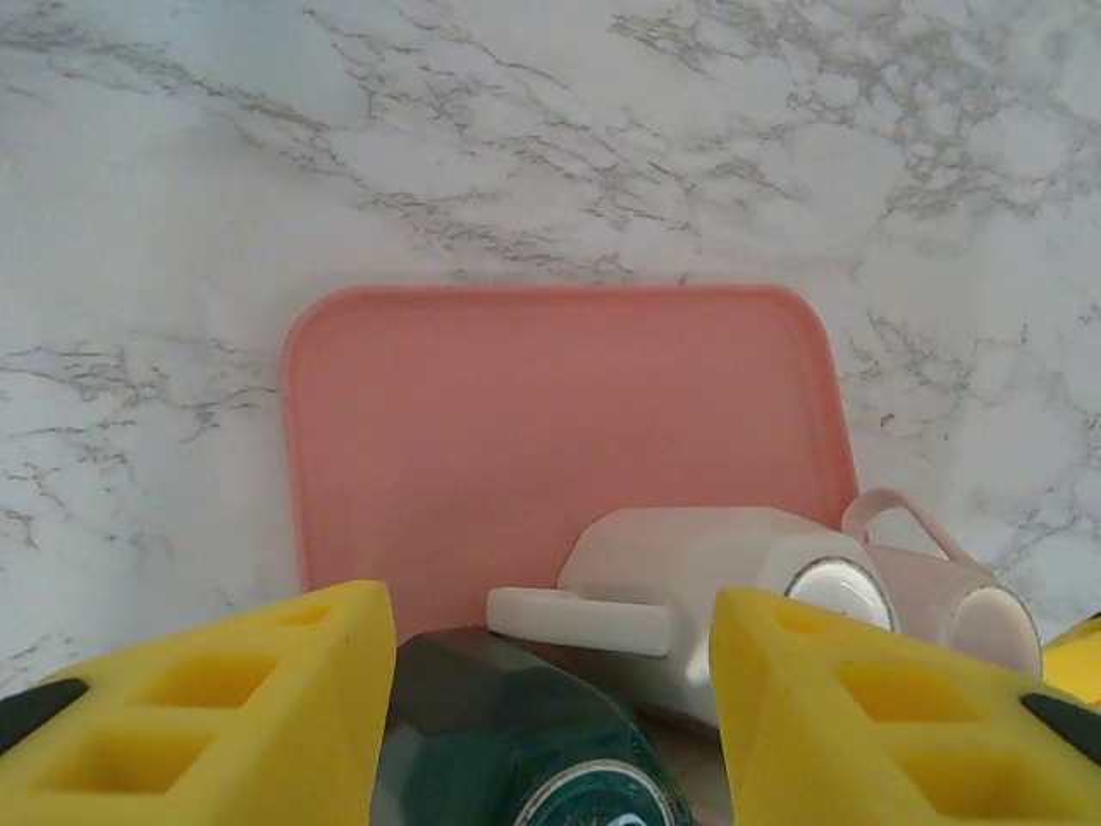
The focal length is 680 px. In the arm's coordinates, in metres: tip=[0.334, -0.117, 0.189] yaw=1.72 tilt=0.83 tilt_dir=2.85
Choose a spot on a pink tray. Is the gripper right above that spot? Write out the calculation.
Pink tray: at (468, 425)
Going straight down, the gripper lands at: (361, 579)
Offset right in the picture ≈ 0.040 m
Offset up in the picture ≈ 0.062 m
Picture right, in the arm's axes = (cos(yaw), sin(yaw)) = (cos(1.72), sin(1.72)) = (-0.149, 0.989)
Picture up, in the arm's axes = (-sin(yaw), cos(yaw)) = (-0.989, -0.149)
Move = offset right · picture right + offset up · picture up = 0.040 · (-0.149, 0.989) + 0.062 · (-0.989, -0.149) = (-0.067, 0.030) m
New position = tip + move = (0.334, -0.117) + (-0.067, 0.030) = (0.267, -0.087) m
Length of the move = √((-0.067)² + 0.030²) = 0.073 m
Lined up (within 0.02 m)? 0.073 ≥ 0.02, so no
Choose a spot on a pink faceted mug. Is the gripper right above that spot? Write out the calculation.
Pink faceted mug: at (950, 601)
Going straight down, the gripper lands at: (361, 579)
Offset right in the picture ≈ 0.183 m
Offset up in the picture ≈ -0.005 m
Picture right, in the arm's axes = (cos(yaw), sin(yaw)) = (cos(1.72), sin(1.72)) = (-0.149, 0.989)
Picture up, in the arm's axes = (-sin(yaw), cos(yaw)) = (-0.989, -0.149)
Move = offset right · picture right + offset up · picture up = 0.183 · (-0.149, 0.989) + (-0.005) · (-0.989, -0.149) = (-0.022, 0.182) m
New position = tip + move = (0.334, -0.117) + (-0.022, 0.182) = (0.312, 0.065) m
Length of the move = √((-0.022)² + 0.182²) = 0.183 m
Lined up (within 0.02 m)? 0.183 ≥ 0.02, so no
